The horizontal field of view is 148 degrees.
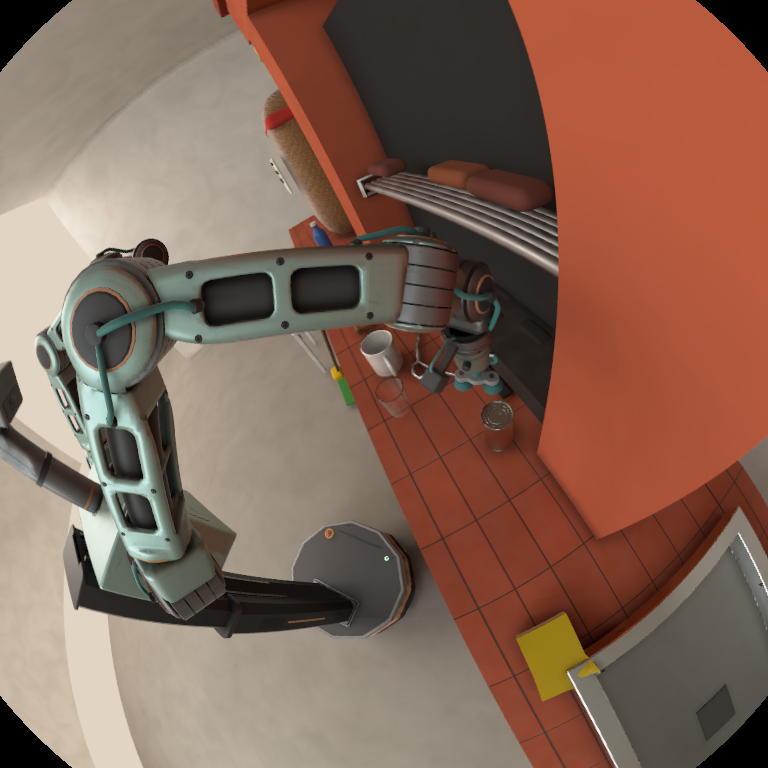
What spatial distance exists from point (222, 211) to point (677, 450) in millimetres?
3760

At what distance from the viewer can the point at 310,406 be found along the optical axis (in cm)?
212.6

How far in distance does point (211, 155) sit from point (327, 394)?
9.405 feet

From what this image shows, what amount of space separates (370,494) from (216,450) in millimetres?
1534

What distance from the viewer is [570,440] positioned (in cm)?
37.0

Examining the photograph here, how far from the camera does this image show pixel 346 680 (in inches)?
37.42

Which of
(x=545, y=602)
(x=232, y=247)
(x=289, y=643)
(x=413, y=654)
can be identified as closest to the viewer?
(x=545, y=602)

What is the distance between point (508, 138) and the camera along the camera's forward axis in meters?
0.336

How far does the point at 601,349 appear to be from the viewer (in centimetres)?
22.2

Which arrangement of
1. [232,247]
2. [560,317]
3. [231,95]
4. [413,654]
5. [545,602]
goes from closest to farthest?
[560,317] < [545,602] < [413,654] < [231,95] < [232,247]

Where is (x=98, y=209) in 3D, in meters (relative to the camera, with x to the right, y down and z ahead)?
(-3.223, -1.970, 1.820)

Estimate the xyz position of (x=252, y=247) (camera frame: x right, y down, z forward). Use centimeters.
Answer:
(-155.6, -161.5, 304.1)

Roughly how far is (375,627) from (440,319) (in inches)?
48.48

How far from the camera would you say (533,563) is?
0.424 metres

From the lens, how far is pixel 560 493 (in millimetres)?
478

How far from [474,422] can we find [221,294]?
1.889 ft

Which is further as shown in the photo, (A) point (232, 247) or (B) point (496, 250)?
(A) point (232, 247)

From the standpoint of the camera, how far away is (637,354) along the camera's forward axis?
0.581ft

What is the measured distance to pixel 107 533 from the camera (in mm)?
280

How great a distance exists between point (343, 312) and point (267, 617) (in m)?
0.827

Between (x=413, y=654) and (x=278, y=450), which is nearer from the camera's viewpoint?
(x=413, y=654)

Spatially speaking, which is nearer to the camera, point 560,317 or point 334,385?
point 560,317

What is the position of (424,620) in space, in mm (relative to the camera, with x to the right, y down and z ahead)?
(187, 1091, 1065)
